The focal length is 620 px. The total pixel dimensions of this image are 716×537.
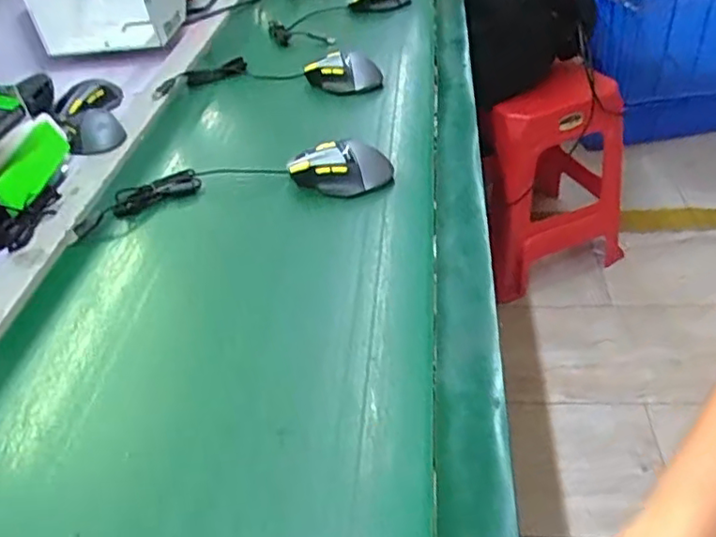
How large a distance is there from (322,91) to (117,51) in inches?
15.17

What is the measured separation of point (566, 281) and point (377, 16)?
0.817 metres

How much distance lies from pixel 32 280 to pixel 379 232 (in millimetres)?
347

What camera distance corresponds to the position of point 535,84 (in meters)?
1.398

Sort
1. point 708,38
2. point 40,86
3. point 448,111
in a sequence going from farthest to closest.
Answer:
point 708,38
point 40,86
point 448,111

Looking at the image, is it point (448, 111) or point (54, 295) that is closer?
point (54, 295)

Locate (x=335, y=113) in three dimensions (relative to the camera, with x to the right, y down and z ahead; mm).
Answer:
(-33, -229, 916)

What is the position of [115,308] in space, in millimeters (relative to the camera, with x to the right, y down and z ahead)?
(-227, 37, 580)

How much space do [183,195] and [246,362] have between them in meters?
0.231

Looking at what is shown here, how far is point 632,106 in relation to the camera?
1.800m

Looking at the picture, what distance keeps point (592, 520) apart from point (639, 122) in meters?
1.226

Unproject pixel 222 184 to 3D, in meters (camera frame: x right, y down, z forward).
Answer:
(-0.154, -0.096, 0.707)

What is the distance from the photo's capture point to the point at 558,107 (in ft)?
4.378

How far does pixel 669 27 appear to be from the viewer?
1788 mm

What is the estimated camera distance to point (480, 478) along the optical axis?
0.416m

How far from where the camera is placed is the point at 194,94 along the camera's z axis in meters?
0.928

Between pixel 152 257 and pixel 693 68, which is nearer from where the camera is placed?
pixel 152 257

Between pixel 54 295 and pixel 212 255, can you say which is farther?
pixel 212 255

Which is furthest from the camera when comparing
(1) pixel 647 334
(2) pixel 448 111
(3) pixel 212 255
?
(1) pixel 647 334

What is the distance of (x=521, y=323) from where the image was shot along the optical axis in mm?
1492

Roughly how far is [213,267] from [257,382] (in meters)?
0.157

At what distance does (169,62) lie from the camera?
1.012 metres

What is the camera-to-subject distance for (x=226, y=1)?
4.440 feet
